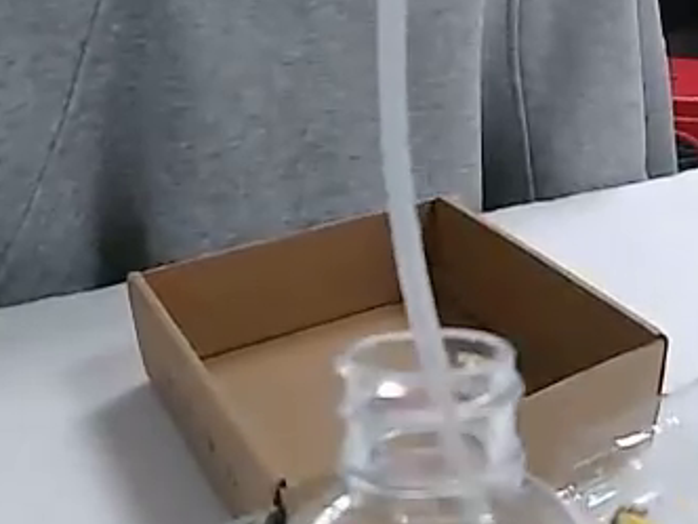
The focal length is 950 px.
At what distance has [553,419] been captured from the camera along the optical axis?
1.061ft

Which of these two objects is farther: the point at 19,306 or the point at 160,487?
the point at 19,306

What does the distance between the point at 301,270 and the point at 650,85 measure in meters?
0.259

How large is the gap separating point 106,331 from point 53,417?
0.066m

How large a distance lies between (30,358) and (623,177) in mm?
349

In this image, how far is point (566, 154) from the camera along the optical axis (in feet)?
1.830

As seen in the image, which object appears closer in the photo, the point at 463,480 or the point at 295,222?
the point at 463,480

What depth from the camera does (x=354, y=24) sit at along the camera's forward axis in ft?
1.526

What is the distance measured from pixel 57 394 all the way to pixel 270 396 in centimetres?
9.7

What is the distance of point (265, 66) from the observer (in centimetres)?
45.8

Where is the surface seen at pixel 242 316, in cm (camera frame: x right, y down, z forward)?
(-4.7, 2.4, 42.0)

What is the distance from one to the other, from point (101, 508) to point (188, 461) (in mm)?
37

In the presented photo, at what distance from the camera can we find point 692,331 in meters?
0.427

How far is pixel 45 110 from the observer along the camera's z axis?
0.439 m

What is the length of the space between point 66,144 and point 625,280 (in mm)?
278

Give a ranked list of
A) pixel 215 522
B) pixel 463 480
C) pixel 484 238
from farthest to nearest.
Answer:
pixel 484 238
pixel 215 522
pixel 463 480

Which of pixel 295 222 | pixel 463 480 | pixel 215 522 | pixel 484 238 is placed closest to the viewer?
pixel 463 480

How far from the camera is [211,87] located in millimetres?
454

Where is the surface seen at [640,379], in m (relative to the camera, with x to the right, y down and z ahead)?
(0.104, 0.042, 0.332)

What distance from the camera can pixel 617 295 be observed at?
45.9 cm

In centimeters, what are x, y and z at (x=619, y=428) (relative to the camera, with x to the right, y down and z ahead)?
(10.0, 6.1, 34.4)

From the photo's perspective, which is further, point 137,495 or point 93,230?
point 93,230

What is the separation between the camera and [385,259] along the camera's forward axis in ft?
1.461
